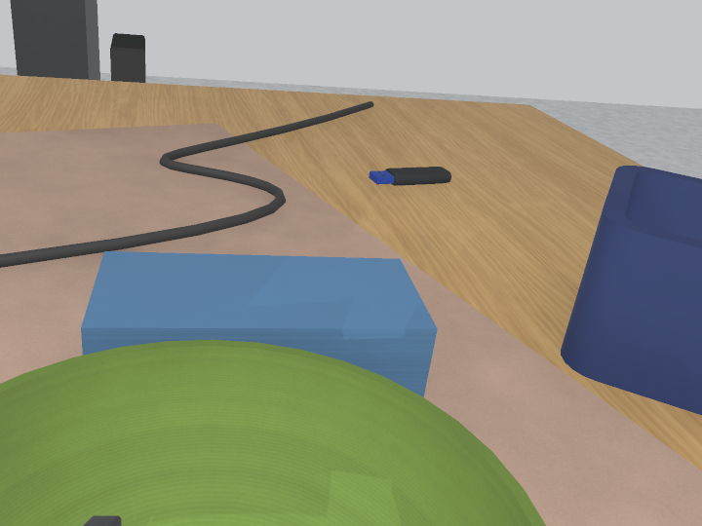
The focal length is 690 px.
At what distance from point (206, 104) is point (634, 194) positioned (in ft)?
1.178

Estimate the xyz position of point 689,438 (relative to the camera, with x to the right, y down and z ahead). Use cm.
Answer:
(11.6, 6.0, 23.5)

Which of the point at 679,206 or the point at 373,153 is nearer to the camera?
the point at 679,206

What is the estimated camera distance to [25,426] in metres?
0.162

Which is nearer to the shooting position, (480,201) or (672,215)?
(672,215)

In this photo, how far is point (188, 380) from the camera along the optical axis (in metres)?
0.183

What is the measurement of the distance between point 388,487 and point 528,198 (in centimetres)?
30.4

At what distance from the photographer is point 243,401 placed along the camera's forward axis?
0.186 m

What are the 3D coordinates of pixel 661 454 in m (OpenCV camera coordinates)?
(0.102, 0.063, 0.226)

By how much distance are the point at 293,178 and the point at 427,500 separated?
283mm

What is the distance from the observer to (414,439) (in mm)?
172

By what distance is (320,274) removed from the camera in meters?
0.222

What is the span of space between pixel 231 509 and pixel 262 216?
0.203 m

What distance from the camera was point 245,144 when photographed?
1.544ft

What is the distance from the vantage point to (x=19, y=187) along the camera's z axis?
360 mm

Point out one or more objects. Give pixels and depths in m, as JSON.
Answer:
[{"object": "USB stick", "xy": [411, 175], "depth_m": 0.432}, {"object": "block", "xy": [266, 307], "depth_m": 0.199}]

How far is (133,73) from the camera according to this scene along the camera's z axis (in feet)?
4.305

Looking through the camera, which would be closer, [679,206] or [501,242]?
[679,206]
